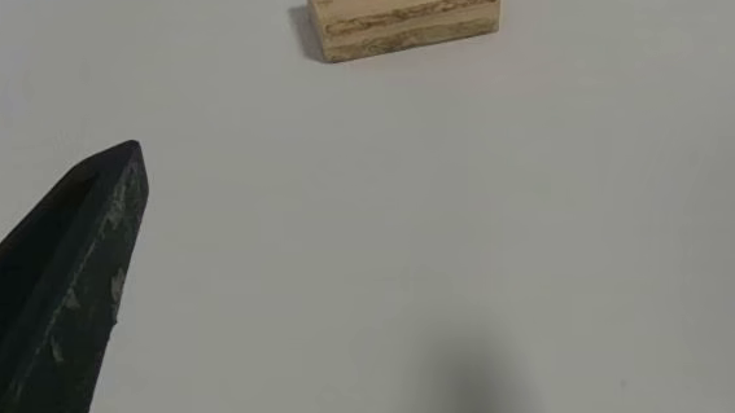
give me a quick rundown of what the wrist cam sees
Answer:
A plain pale grey surface with a wooden block partly cut off by the top edge of the frame. A dark, scuffed gripper finger comes in from the lower left, and there's a soft shadow near the bottom.
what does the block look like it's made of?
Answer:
It looks like wood, with visible grain on its side.
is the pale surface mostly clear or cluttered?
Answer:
Mostly clear
Measure the straight-line distance from the wooden block at (401, 4) to point (686, 337).
Answer:
161 mm.
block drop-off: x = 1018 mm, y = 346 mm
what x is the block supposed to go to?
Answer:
The block's drop-off x is 1018 mm.
